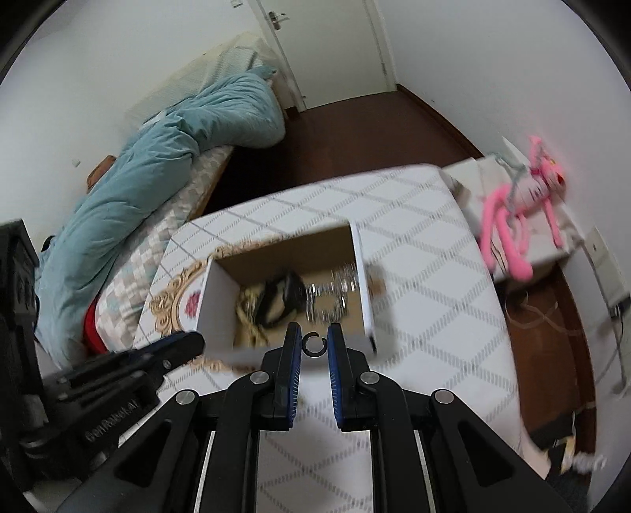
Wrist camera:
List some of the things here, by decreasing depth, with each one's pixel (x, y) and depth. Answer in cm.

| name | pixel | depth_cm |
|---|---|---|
| checkered mattress | [120, 303] | 39.5 |
| silver metal chain | [344, 279] | 29.0 |
| white cardboard box | [312, 255] | 28.5 |
| black watch | [294, 294] | 27.4 |

